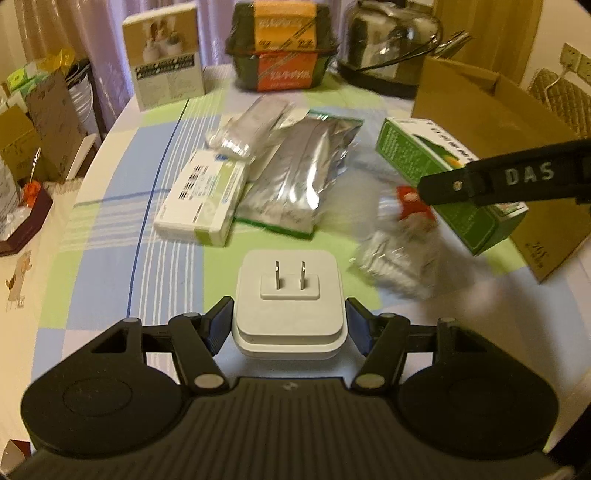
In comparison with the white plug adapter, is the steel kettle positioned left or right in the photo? Right
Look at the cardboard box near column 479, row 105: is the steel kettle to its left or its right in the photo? Left
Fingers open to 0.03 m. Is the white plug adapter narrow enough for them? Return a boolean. False
